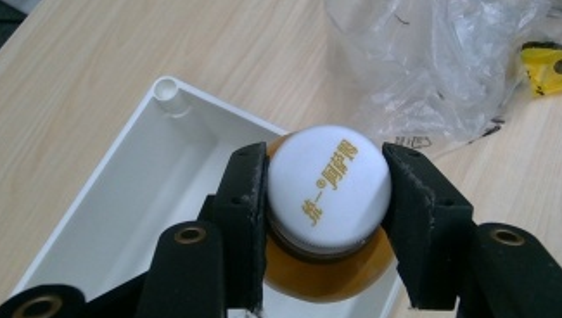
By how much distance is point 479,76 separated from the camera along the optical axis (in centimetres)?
26.0

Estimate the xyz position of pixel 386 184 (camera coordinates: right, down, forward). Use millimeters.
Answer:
(26, 6, 92)

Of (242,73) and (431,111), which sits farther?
(242,73)

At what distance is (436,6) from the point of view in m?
0.264

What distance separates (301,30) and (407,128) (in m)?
0.147

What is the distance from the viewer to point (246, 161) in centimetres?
9.5

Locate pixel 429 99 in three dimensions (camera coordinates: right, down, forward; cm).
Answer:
(10.7, -4.3, 26.4)

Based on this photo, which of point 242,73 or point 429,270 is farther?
point 242,73

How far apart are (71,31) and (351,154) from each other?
392mm

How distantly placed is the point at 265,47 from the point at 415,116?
158mm

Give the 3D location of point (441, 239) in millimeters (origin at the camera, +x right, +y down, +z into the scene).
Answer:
(32, 16, 74)

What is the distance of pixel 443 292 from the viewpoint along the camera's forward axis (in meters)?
0.078

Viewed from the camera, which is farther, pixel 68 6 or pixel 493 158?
pixel 68 6

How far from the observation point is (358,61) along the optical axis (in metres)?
0.273

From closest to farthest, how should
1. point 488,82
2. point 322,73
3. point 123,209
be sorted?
point 488,82 → point 123,209 → point 322,73

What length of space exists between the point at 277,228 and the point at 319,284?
2.1cm

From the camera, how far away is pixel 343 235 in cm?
8.8

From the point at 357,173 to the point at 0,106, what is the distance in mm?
405

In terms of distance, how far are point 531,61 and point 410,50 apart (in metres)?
0.122

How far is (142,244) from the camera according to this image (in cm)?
31.0

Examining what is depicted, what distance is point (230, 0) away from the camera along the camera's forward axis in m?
0.372

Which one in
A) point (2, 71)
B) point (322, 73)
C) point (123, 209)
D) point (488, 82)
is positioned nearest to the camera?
point (488, 82)

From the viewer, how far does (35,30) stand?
0.390m
